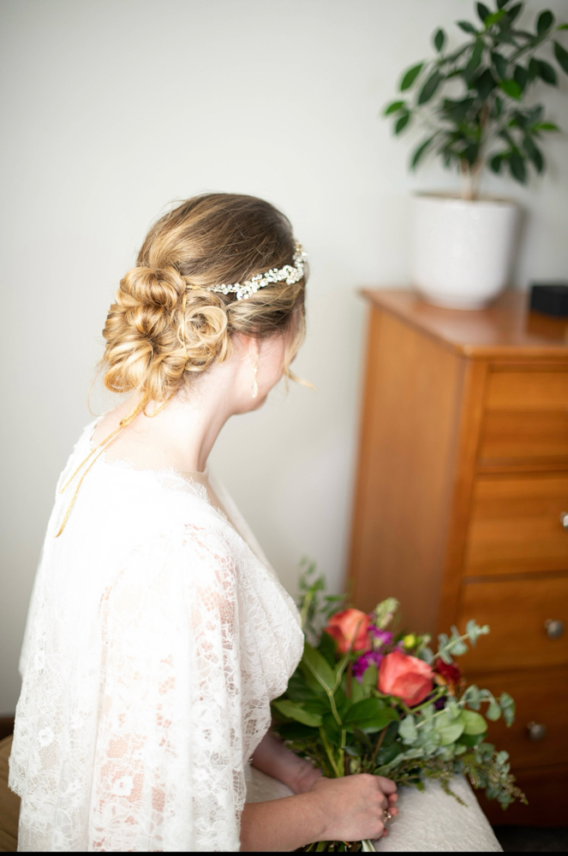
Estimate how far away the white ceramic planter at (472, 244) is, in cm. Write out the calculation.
Opposite edges: (459, 196), (459, 309)
Physical span ≈ 25.5 cm
Span in the image = 309 - 196 = 113 px
Focal length ≈ 670 px
Depth = focal length · physical span / span in the image = 670 · 25.5 / 113 = 151.2 cm
